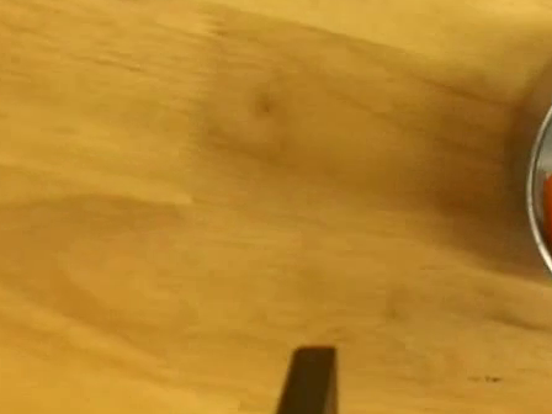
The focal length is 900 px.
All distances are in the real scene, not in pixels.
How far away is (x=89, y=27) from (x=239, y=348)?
0.132m

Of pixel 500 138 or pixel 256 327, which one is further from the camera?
pixel 256 327

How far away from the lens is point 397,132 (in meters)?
0.337

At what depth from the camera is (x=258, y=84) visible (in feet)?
1.115

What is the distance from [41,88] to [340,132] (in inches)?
4.32

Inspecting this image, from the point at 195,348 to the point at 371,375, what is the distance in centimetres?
7.1

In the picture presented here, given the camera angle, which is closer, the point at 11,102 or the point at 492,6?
the point at 492,6

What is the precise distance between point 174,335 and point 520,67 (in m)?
0.169

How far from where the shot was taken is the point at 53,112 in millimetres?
352

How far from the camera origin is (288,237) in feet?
1.151

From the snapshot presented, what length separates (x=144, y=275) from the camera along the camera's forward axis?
0.362m

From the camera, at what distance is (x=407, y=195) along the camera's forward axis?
341 mm

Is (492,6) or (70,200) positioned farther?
(70,200)

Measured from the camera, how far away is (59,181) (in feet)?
1.174

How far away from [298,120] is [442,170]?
0.187ft

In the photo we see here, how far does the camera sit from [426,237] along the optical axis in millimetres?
344

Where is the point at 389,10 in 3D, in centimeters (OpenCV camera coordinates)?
(4.1, -7.0, 32.8)

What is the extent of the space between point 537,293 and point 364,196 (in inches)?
3.08

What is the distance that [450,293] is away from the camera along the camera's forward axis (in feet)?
1.139

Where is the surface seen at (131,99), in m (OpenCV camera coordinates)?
(-0.052, -0.039, 0.347)

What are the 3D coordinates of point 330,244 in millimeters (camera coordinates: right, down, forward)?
(21, 15, 349)
